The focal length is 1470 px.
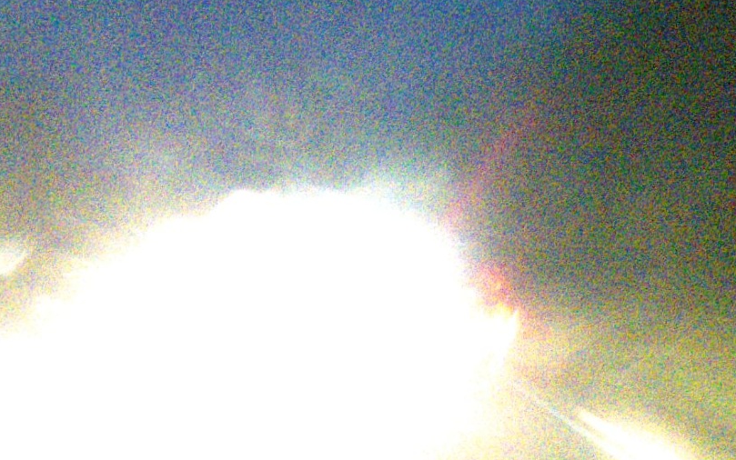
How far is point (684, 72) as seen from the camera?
3556 cm

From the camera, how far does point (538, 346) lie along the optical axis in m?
26.7

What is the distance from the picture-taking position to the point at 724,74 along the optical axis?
3260 centimetres

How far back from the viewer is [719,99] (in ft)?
106

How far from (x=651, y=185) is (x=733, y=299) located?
46.4 feet

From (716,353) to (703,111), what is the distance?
12839 mm

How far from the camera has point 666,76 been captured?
116ft

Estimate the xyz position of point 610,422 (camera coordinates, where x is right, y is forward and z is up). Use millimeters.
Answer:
(3045, 18180, -2293)

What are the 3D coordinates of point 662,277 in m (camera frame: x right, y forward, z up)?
(8.41, 41.52, -1.30)

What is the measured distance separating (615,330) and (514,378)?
9.51 metres

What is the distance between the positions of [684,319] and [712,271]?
238 inches

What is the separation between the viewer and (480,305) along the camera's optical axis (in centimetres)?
2686

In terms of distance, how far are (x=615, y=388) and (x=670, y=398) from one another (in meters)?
3.28

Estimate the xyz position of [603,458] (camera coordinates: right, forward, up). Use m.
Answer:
(2.42, 14.87, -2.23)

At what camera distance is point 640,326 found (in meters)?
34.6

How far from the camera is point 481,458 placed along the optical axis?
14.9 m

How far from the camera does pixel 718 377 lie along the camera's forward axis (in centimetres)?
2049
